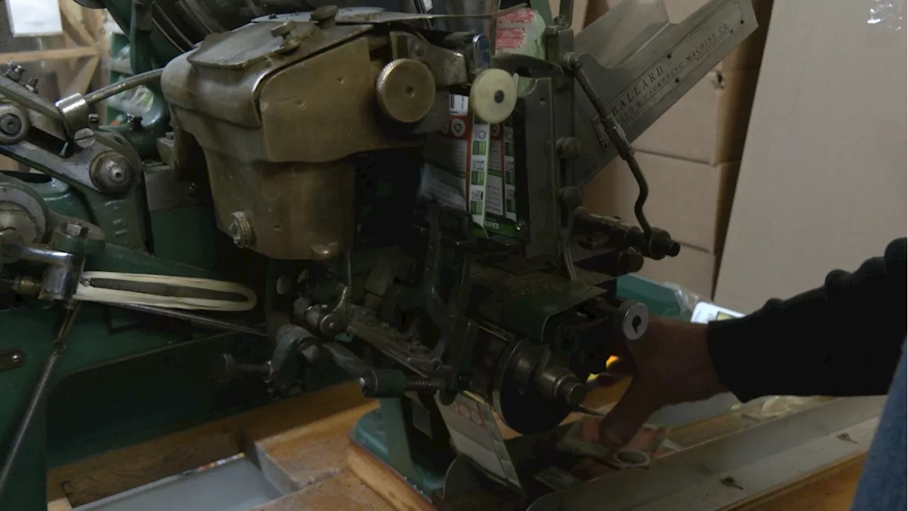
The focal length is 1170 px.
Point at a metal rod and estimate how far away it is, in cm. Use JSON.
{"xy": [193, 319], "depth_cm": 103.4}
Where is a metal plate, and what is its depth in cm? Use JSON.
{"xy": [265, 44], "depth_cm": 86.4}
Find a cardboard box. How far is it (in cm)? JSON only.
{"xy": [670, 196], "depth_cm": 172.3}
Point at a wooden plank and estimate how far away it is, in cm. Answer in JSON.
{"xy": [195, 445], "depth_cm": 122.8}
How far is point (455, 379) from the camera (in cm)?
94.9
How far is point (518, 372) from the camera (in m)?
0.929
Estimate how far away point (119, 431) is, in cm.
119.8
